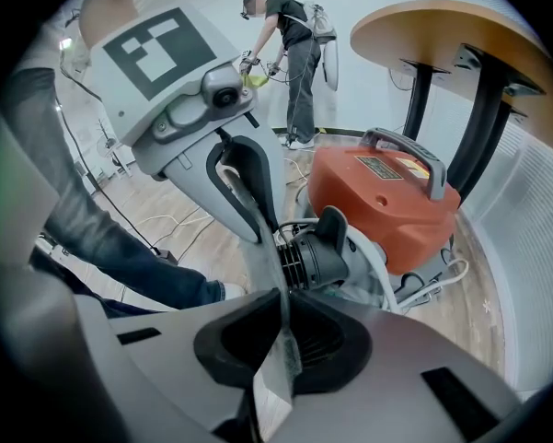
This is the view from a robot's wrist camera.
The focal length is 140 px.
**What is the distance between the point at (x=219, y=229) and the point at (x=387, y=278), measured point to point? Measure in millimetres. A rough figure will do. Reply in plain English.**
Going straight from the point at (x=219, y=229) to the point at (x=387, y=278) covers 711 millimetres.

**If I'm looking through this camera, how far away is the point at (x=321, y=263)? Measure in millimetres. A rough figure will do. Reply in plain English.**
The image puts the point at (x=321, y=263) at a depth of 120 millimetres.

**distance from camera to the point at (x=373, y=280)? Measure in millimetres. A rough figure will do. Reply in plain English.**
The depth of the point at (x=373, y=280) is 131 millimetres.

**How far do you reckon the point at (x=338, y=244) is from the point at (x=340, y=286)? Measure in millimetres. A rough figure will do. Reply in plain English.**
The real-world distance between the point at (x=338, y=244) and the point at (x=340, y=286) is approximately 75 millimetres.

